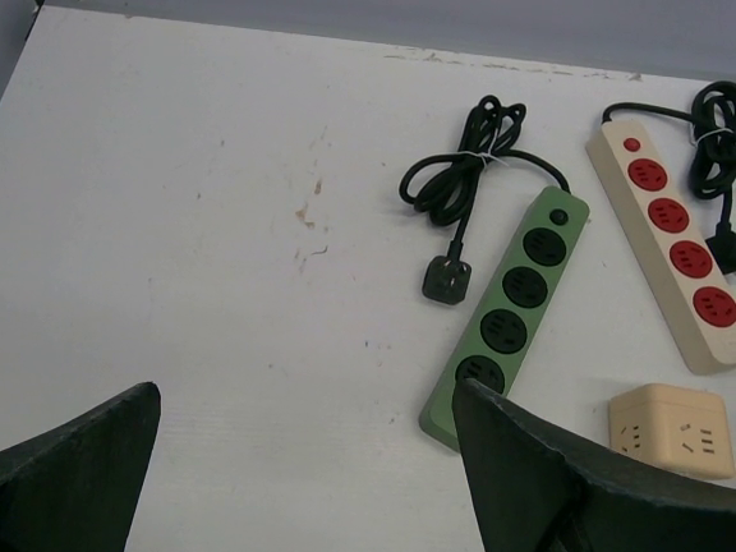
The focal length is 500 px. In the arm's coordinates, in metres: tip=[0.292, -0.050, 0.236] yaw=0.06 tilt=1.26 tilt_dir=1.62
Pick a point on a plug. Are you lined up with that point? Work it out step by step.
Plug: at (447, 276)
Spot straight below the gripper: (302, 469)
Error right in the image ≈ 0.112 m
Error up in the image ≈ 0.147 m
Image right, in the arm's axes = (cos(yaw), sin(yaw)) = (cos(0.06), sin(0.06)) = (0.998, 0.060)
Image up, in the arm's axes = (-sin(yaw), cos(yaw)) = (-0.060, 0.998)
Move = error right · image right + error up · image up = 0.112 · (0.998, 0.060) + 0.147 · (-0.060, 0.998) = (0.103, 0.153) m
New position = tip + move = (0.292, -0.050) + (0.103, 0.153) = (0.395, 0.103) m
Distance to move = √(0.103² + 0.153²) = 0.184 m
Lined up (within 0.02 m)? 0.184 ≥ 0.02, so no
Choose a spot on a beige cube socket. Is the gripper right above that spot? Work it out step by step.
Beige cube socket: at (668, 428)
Spot straight below the gripper: (302, 469)
Error right in the image ≈ 0.245 m
Error up in the image ≈ 0.021 m
Image right, in the arm's axes = (cos(yaw), sin(yaw)) = (cos(0.06), sin(0.06)) = (0.998, 0.060)
Image up, in the arm's axes = (-sin(yaw), cos(yaw)) = (-0.060, 0.998)
Move = error right · image right + error up · image up = 0.245 · (0.998, 0.060) + 0.021 · (-0.060, 0.998) = (0.243, 0.036) m
New position = tip + move = (0.292, -0.050) + (0.243, 0.036) = (0.535, -0.014) m
Distance to move = √(0.243² + 0.036²) = 0.246 m
Lined up (within 0.02 m)? 0.246 ≥ 0.02, so no
